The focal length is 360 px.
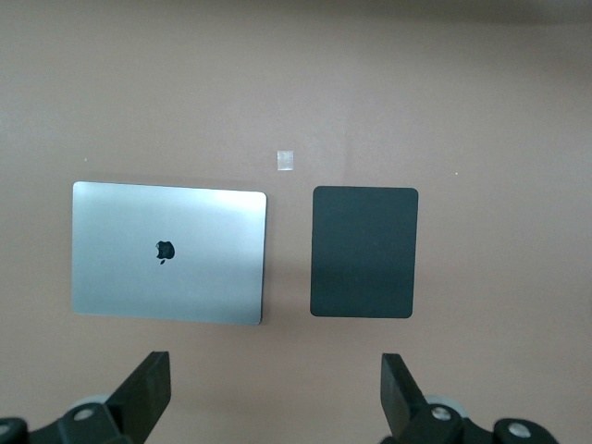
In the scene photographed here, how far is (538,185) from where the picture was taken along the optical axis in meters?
0.552

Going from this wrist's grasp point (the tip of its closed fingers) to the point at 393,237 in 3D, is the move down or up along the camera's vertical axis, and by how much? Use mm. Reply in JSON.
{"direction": "up", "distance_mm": 45}

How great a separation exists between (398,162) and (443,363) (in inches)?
13.05

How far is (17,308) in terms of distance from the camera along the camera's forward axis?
580 mm

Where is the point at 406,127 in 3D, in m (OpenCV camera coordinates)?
(0.165, -0.152, 0.548)

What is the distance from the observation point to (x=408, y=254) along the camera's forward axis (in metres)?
0.564

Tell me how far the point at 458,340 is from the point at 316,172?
13.90 inches

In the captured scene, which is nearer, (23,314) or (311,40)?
(311,40)

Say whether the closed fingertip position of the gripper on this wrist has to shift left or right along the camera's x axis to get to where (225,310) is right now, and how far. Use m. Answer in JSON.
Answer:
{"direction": "left", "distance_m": 0.106}

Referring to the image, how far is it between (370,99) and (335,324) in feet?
1.166

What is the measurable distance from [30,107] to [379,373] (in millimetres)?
694

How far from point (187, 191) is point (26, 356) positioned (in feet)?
1.274

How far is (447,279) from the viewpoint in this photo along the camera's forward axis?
1.859 ft

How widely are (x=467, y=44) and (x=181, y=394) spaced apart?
71.2 cm

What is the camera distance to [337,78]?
0.543 meters

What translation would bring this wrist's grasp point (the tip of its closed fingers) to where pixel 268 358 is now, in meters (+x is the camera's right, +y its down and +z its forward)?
(-0.039, 0.153, 0.416)

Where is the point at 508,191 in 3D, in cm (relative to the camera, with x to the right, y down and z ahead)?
(32.6, -5.3, 55.4)

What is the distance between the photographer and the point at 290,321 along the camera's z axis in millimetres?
575

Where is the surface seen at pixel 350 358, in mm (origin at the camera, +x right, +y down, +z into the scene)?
(83, 214, 579)

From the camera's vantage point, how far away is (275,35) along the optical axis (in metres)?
0.539

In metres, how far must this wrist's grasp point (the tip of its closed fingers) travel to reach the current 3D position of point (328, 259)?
0.406

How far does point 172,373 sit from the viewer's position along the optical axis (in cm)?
58.4

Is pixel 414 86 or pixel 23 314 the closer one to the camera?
pixel 414 86

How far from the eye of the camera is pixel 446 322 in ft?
1.877
